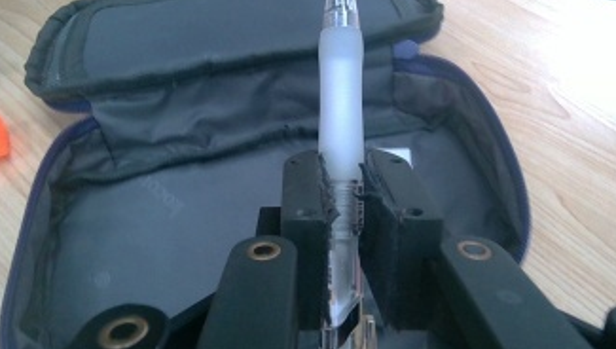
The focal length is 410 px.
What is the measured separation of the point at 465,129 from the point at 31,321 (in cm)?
20.9

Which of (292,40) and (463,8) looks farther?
(463,8)

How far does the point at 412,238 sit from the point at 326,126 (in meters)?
0.038

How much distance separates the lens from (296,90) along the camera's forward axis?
0.213 meters

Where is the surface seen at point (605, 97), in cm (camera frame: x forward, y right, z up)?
(23.6, 17.3, 4.5)

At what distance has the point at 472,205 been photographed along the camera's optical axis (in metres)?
0.192

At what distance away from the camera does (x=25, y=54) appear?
24.6cm

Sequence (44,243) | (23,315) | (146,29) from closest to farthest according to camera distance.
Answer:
1. (23,315)
2. (44,243)
3. (146,29)

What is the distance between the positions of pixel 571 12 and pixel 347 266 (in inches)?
10.74

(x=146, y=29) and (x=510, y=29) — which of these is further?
(x=510, y=29)

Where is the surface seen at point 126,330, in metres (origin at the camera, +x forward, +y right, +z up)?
(0.058, -0.025, -0.022)

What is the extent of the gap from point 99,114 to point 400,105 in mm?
153

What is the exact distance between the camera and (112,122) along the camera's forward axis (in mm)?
199

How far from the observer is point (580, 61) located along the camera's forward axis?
0.813 ft

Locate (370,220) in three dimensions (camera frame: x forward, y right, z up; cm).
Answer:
(8.8, 1.3, -1.0)

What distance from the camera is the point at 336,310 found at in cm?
8.5

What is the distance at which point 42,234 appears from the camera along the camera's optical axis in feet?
0.570

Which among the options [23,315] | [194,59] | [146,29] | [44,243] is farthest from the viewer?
[146,29]

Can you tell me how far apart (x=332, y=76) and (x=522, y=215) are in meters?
0.099

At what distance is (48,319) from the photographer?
17.1 cm

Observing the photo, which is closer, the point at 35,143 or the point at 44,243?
the point at 44,243

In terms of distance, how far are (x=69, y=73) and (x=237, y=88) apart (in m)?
0.084

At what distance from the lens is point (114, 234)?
0.188 metres
